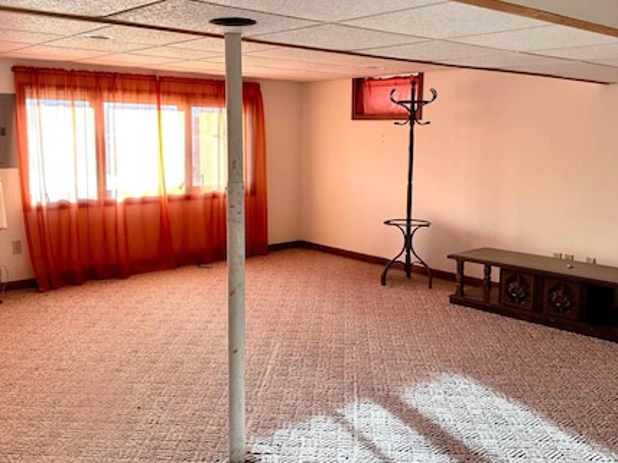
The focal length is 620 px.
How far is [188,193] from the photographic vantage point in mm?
6554

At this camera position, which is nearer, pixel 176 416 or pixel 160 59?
pixel 176 416

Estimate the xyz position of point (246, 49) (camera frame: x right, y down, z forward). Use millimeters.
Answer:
(-399, -1156, 3888)

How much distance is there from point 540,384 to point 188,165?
4169 mm

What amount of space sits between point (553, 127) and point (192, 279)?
3599mm

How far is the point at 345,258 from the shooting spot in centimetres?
716

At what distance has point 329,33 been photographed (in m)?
3.00

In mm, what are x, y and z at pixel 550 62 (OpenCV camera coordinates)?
(1482, -1036, 3754)

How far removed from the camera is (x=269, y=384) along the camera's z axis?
3688 millimetres

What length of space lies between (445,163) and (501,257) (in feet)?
4.23

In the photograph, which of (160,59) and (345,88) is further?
(345,88)

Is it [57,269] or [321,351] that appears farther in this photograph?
[57,269]

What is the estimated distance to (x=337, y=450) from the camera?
295 centimetres

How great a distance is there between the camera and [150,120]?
6.12 meters

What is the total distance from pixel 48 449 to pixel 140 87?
3.91 meters

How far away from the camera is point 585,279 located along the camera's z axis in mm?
4534

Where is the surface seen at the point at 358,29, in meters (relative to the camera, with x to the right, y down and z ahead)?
(0.23, -0.95, 2.86)

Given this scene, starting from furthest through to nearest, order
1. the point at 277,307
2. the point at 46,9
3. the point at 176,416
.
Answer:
the point at 277,307, the point at 176,416, the point at 46,9

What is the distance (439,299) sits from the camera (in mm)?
5482

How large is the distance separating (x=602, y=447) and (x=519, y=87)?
3398mm

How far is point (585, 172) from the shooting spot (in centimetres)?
510

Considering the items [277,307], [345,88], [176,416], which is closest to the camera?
[176,416]

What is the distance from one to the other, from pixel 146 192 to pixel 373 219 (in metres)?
2.45
